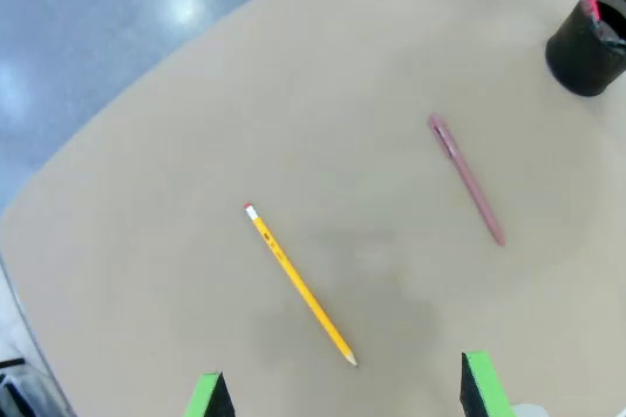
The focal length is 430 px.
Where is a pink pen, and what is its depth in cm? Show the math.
Location: (436, 122)
Edges: (432, 115), (504, 241)
Apparent size = √((504 - 432)² + (241 - 115)²) = 145 px
Real size ≈ 14.0 cm
Distance from the camera = focal length · real size / apparent size = 430 · 14.0 / 145 = 41.5 cm
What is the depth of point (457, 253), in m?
0.387
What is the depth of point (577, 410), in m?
0.370
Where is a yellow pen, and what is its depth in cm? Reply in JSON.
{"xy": [342, 346], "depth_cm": 38.5}
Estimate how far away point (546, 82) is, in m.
0.387
